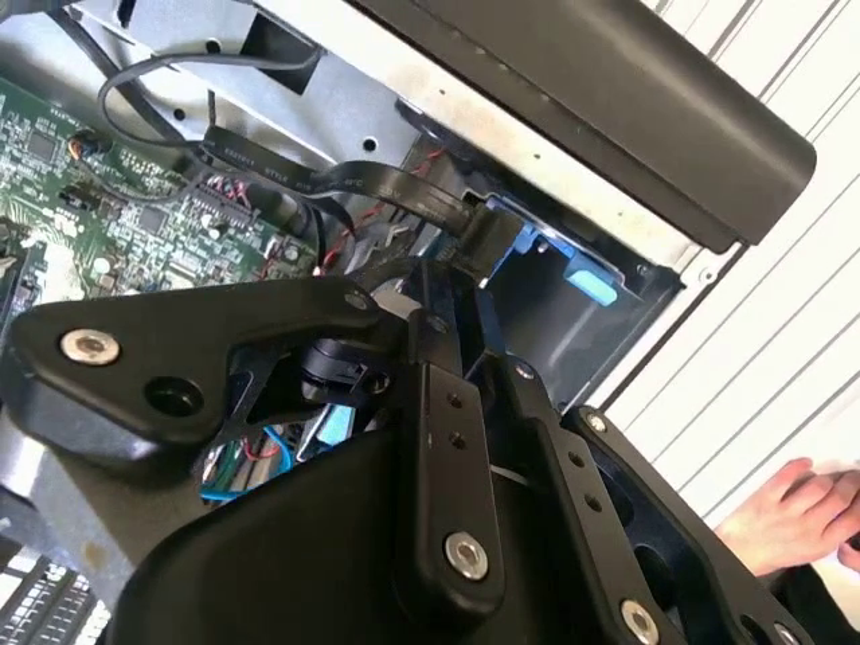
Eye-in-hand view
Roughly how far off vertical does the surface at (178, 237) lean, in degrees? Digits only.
89
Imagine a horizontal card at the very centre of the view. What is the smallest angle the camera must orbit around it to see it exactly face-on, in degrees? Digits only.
27
